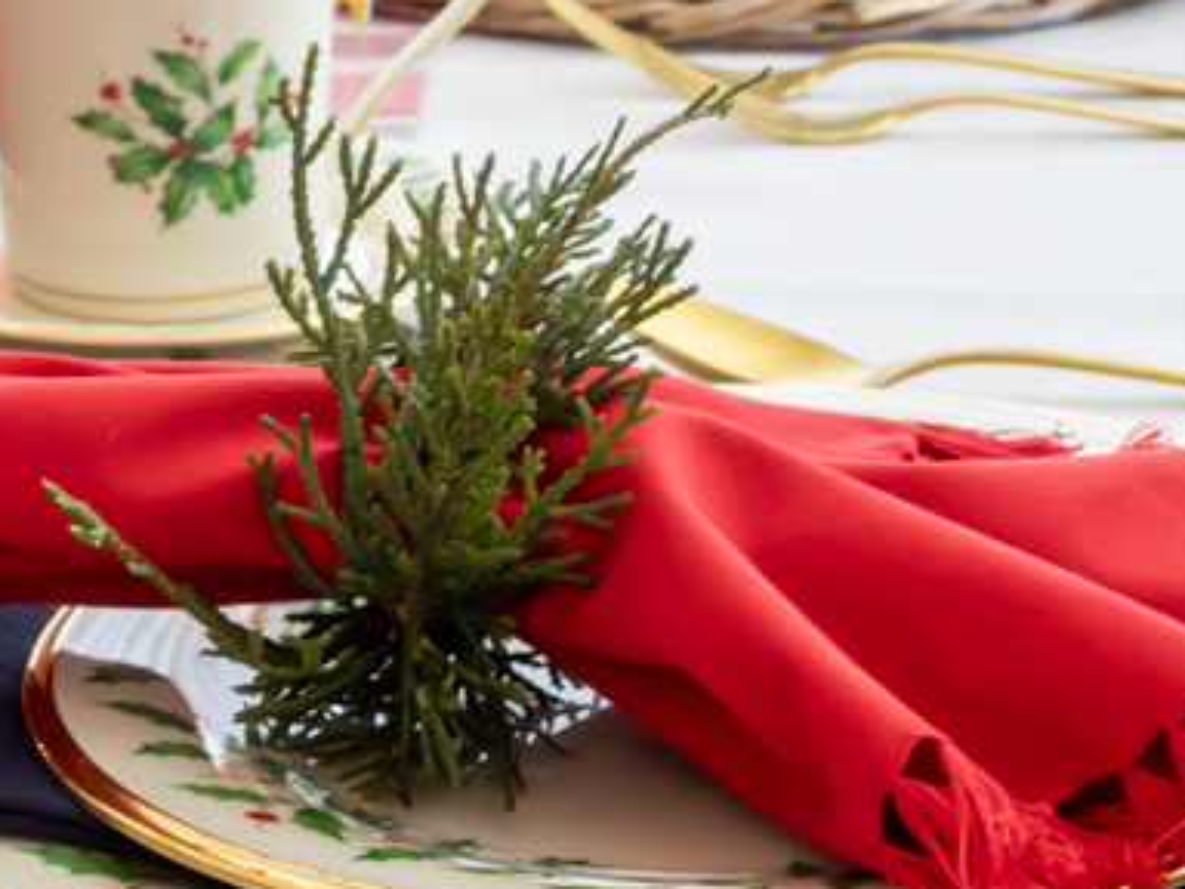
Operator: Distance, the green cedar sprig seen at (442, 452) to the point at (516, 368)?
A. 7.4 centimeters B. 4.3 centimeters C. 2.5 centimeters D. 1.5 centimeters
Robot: C
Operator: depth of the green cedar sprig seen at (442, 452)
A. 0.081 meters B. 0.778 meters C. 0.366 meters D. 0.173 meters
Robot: B
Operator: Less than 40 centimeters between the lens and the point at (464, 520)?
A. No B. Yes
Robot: A
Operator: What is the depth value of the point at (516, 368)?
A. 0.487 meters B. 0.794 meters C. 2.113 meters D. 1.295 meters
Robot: B
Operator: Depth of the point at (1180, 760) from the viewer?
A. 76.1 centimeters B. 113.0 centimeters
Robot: A
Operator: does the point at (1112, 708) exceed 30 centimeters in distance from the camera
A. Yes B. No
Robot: A
